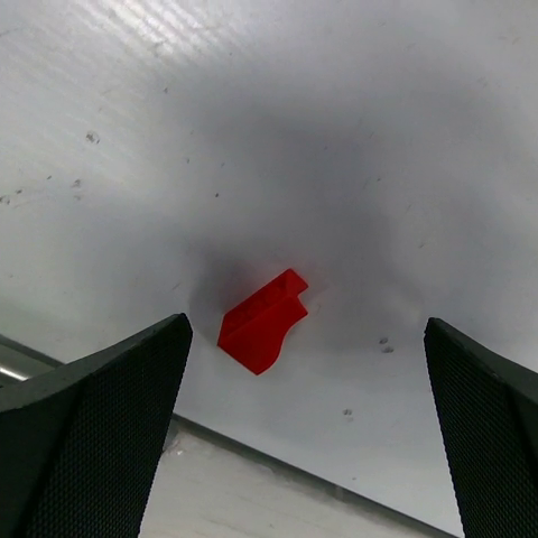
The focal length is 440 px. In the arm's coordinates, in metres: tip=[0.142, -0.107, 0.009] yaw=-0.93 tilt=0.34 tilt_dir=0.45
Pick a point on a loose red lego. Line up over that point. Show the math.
Loose red lego: at (262, 325)
Where the gripper would land: (304, 313)
Offset right in the image: about -0.013 m
Offset up in the image: about 0.006 m (measured parallel to the ground, though from here the point appears below the landing spot)
Image right, in the arm's axes = (cos(yaw), sin(yaw)) = (cos(-0.93), sin(-0.93)) = (0.598, -0.802)
Image up, in the arm's axes = (-sin(yaw), cos(yaw)) = (0.802, 0.598)
Move = offset right * image right + offset up * image up = -0.013 * (0.598, -0.802) + 0.006 * (0.802, 0.598) = (-0.003, 0.014) m
Target = tip + move = (0.142, -0.107) + (-0.003, 0.014) = (0.139, -0.093) m
Distance to move = sqrt((-0.003)^2 + 0.014^2) = 0.014 m
Already lined up (within 0.02 m)? 0.014 < 0.02, so yes
